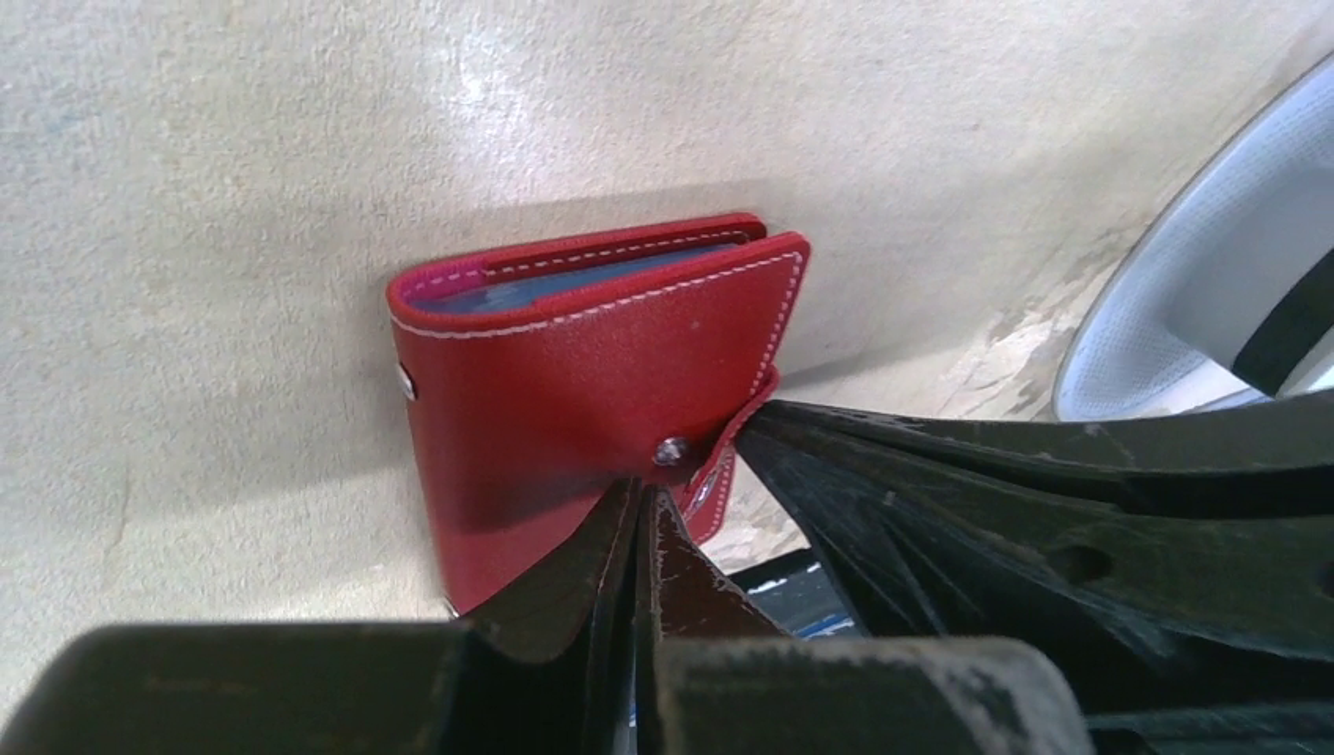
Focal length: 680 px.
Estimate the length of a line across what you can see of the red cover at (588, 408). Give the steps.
Actual size ≈ 7.9 cm
Edges: (415, 442), (776, 373)
Size in the image = √((776 − 415)² + (442 − 373)²) = 368 px
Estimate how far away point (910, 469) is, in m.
0.136
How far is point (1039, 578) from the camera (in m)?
0.111
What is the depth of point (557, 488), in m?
0.141
